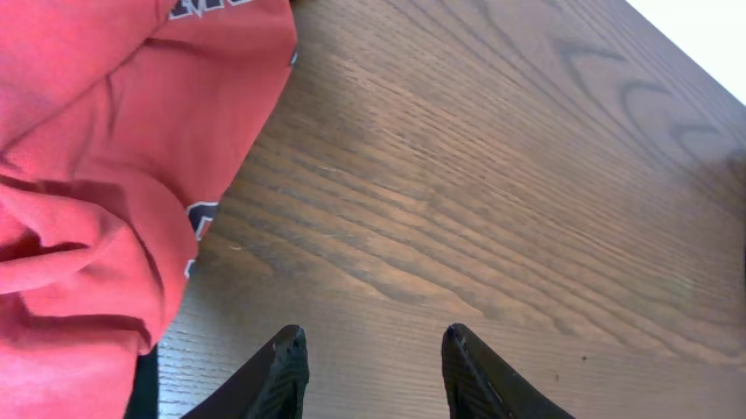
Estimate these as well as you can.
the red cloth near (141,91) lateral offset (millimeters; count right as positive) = -104
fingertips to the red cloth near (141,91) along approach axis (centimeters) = 10.2
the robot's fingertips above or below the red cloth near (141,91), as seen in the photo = below
